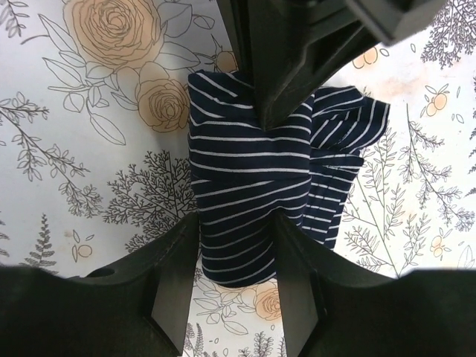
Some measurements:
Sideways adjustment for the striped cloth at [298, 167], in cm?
2.8cm to the right
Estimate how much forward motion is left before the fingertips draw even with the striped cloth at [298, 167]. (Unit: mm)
7mm
